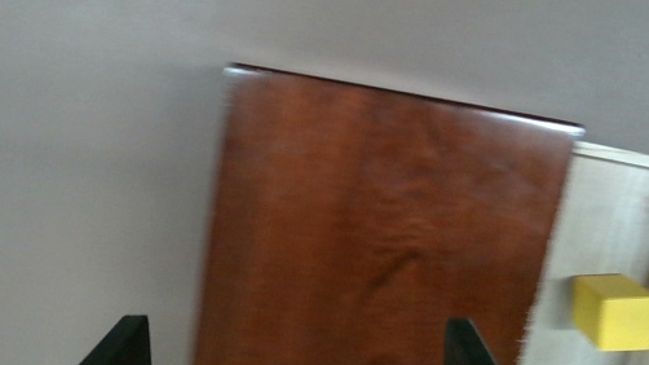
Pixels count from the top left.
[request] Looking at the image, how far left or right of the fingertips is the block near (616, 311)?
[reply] From here, 263 mm to the right.
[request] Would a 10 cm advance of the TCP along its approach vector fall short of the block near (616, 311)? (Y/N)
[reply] Y
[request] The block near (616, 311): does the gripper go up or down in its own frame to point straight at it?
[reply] It's down.
